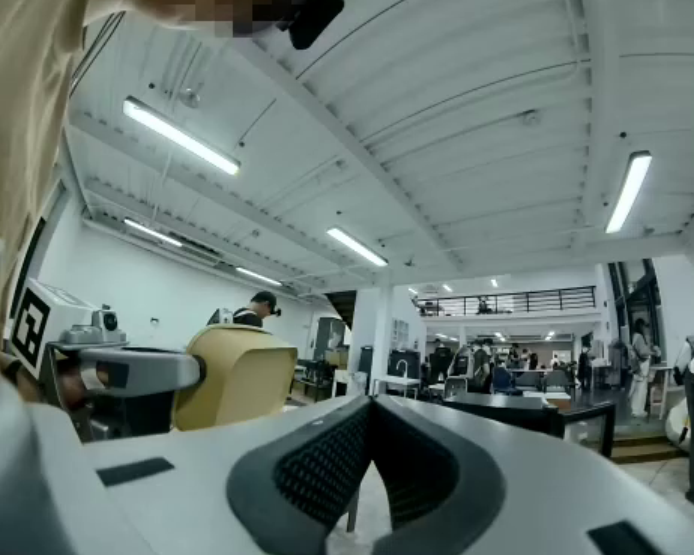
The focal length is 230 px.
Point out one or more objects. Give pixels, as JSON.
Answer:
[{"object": "container", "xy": [241, 373]}]

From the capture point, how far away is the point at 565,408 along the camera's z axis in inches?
73.85

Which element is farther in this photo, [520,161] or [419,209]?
[419,209]

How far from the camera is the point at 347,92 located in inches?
58.70

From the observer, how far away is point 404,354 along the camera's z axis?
4.25 m

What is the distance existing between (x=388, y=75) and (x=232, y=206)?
2608 millimetres

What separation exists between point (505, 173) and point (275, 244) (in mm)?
3896

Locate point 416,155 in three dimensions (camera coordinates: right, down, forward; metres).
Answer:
(0.641, -1.173, 1.951)

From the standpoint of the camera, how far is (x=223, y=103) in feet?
5.39

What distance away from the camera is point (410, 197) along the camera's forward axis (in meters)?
2.55

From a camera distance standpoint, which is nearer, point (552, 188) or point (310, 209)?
point (552, 188)

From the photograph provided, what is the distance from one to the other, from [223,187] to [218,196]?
140 millimetres

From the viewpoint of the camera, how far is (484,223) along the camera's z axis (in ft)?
8.79

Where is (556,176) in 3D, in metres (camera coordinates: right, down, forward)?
(2.107, -1.070, 1.635)

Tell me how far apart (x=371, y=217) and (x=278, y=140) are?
1.54 metres

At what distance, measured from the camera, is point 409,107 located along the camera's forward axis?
1.51 metres

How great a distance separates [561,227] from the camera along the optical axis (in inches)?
90.44

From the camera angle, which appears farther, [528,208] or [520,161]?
[528,208]
